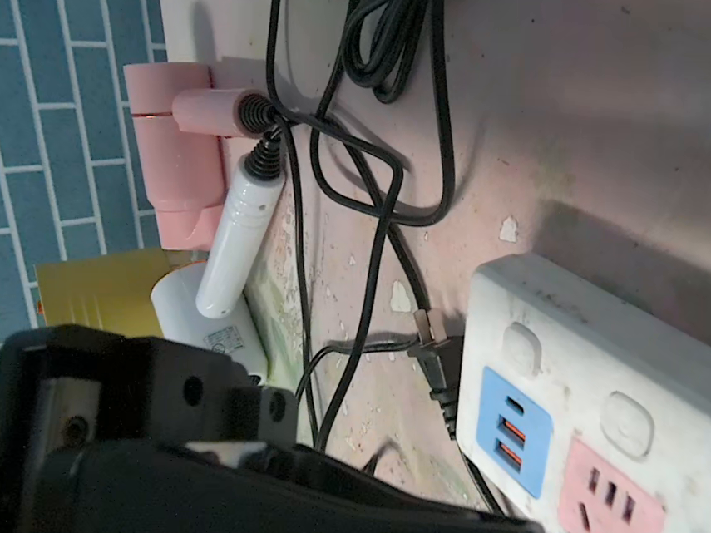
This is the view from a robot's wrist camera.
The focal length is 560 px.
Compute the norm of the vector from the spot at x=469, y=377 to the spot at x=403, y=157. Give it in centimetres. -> Close to 11.5 centimetres.
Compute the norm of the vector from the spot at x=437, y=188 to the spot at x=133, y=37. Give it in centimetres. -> Close to 58.0 centimetres.
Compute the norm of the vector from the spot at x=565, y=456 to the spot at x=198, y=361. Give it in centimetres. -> Close to 11.1 centimetres.
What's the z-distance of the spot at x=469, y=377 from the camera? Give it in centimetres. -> Roughly 20.6 centimetres from the viewpoint.
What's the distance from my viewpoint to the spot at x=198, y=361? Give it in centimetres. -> It's about 13.9 centimetres away.
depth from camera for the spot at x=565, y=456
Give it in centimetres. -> 16.8 centimetres, roughly.
